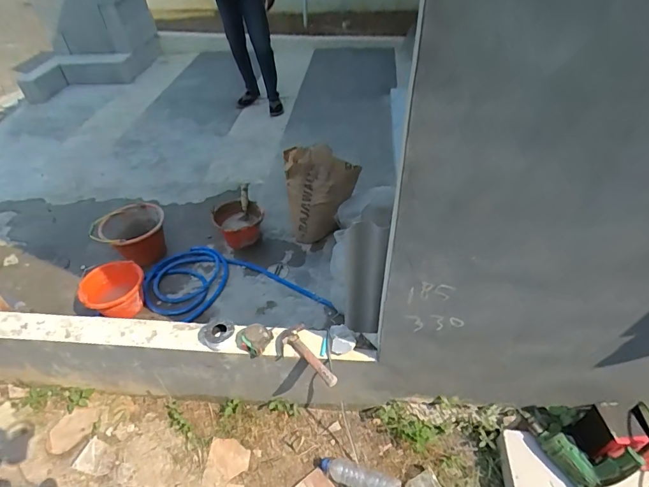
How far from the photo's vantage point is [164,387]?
132.2cm

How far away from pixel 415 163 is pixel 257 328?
68.5 centimetres

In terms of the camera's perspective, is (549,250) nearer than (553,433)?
Yes

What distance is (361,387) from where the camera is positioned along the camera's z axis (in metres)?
1.228

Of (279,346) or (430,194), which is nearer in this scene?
(430,194)

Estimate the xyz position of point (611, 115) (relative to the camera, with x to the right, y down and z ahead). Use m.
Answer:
(0.427, -0.191, 0.608)

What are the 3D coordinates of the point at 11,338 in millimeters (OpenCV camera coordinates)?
(-899, 272, 1174)

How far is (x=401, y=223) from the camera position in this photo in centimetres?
77.3

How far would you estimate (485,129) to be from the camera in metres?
0.634

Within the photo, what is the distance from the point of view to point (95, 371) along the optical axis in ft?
4.110

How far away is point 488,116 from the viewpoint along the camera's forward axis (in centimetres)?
61.9

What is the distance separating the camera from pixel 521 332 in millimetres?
976

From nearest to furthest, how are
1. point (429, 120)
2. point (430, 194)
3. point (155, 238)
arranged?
point (429, 120) → point (430, 194) → point (155, 238)

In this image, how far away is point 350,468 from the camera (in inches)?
46.36

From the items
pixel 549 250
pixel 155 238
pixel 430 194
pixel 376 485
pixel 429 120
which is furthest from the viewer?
pixel 155 238

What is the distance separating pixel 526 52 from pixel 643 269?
52.2 cm

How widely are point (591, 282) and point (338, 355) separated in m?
0.630

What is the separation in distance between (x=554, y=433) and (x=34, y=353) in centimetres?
153.2

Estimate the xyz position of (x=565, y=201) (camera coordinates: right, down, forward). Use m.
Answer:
(0.423, -0.073, 0.718)

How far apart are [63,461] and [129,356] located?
1.285 feet

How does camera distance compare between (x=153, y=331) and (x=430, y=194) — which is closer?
(x=430, y=194)

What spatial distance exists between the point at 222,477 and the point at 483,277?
0.951 m

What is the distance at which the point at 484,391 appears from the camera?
1.203 meters
